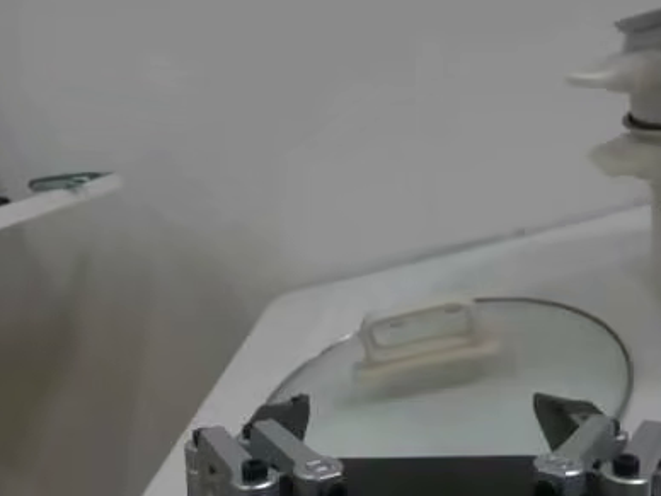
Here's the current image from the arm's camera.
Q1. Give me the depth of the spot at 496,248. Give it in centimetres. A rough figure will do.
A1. 69

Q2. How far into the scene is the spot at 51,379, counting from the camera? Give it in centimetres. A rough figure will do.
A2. 92

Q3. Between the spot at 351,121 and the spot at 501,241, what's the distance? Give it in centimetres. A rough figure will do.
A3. 24

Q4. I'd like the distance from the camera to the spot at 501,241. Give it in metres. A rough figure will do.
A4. 0.70

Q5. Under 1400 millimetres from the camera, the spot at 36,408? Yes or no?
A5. yes

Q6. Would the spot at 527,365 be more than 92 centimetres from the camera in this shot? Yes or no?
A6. no

